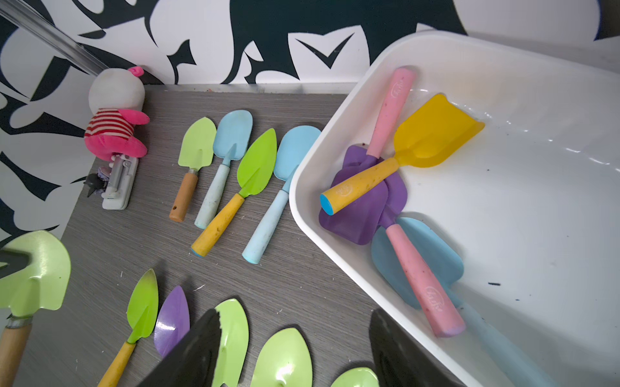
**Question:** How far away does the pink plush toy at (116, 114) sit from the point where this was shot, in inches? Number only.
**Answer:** 17.2

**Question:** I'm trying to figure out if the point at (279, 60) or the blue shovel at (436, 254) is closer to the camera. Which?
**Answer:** blue shovel at (436, 254)

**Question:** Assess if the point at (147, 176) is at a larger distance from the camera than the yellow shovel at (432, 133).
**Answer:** yes

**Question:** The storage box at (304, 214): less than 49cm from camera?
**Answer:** yes

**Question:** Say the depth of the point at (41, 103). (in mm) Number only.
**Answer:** 487

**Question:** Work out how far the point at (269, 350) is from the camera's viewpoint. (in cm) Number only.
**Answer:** 27.5

